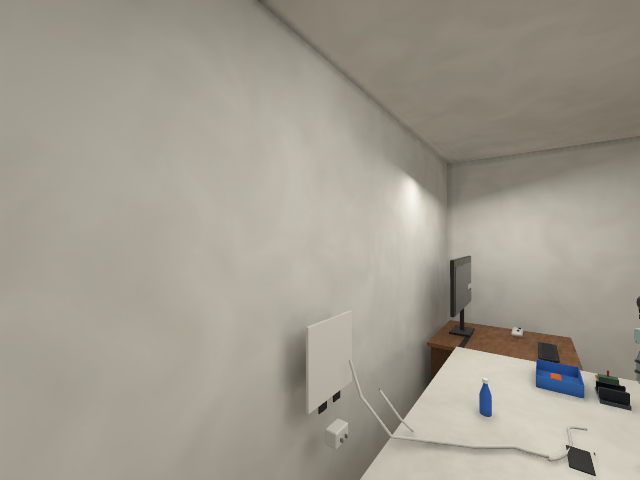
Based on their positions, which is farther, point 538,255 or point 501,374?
point 538,255

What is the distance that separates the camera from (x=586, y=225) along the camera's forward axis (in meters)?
2.835

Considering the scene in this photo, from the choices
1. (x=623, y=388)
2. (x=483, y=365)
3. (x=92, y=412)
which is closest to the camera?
(x=92, y=412)

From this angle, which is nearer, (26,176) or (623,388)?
(26,176)

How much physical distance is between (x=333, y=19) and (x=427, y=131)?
1.533m

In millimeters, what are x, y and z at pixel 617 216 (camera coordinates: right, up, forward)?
(2730, 216, 2710)

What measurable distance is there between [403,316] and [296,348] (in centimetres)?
132.9

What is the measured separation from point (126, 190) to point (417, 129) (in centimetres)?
228.2

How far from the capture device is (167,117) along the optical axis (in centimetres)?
85.1

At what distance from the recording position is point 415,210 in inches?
103.50

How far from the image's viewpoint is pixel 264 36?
1.160m

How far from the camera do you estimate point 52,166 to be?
64.7cm

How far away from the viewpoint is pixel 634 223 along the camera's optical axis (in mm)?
2647

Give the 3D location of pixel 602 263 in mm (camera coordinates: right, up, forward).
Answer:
(2649, -220, 2770)

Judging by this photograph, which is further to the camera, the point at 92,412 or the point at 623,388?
the point at 623,388

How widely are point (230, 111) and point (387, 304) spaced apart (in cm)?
163.0

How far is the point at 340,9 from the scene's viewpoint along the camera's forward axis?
117.6 cm

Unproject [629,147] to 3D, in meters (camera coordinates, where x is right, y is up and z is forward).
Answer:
(2.792, 0.835, 2.665)

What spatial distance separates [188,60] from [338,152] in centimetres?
85.9

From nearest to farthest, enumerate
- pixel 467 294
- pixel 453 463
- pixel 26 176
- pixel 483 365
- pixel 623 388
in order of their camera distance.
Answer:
pixel 26 176
pixel 453 463
pixel 623 388
pixel 483 365
pixel 467 294

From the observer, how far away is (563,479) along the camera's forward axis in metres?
1.096

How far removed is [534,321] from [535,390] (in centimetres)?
164.0

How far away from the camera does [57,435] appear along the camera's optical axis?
0.653m
